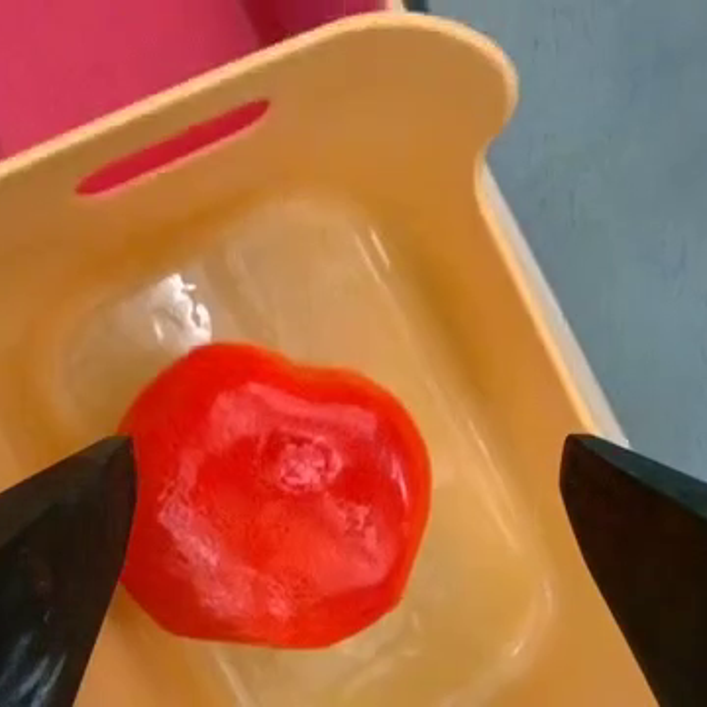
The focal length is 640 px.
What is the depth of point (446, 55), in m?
0.14
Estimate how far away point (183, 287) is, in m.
0.19
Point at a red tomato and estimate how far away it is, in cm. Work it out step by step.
Pixel: (279, 452)
Endpoints: (275, 356), (275, 645)
Size in the image = 645 - 356 = 289 px
True size ~ 6.6 cm
Distance from the camera = focal length * true size / size in the image = 640 * 6.6 / 289 = 14.6 cm
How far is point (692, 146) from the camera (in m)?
1.26
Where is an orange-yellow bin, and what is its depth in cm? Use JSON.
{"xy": [307, 242], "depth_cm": 20.1}
